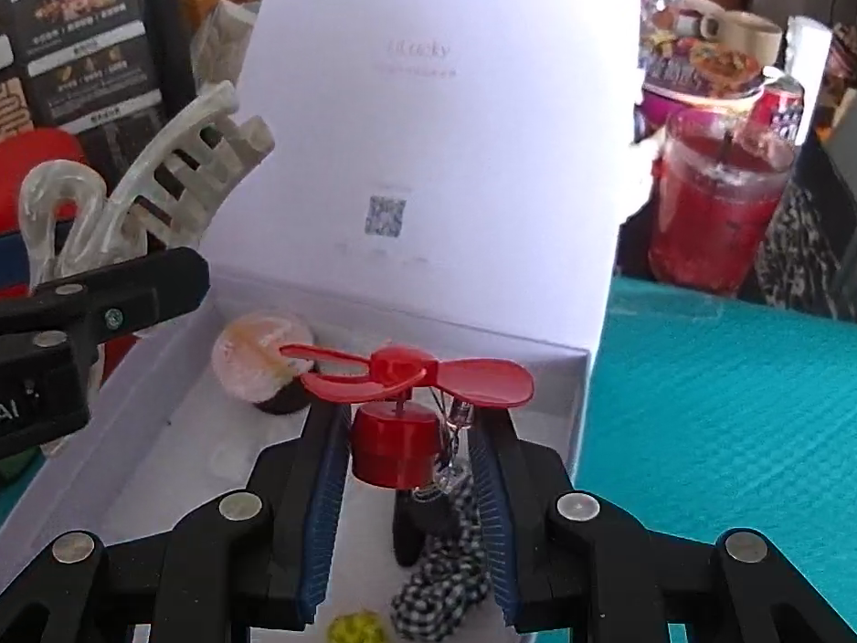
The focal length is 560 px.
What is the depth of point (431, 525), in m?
0.210
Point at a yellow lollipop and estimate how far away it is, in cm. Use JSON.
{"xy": [357, 635], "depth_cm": 18.2}
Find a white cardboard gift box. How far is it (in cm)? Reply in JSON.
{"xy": [444, 49], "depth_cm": 27.7}
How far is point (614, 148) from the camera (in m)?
0.246
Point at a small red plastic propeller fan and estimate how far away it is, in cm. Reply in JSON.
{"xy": [393, 441], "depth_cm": 10.2}
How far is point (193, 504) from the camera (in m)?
0.253
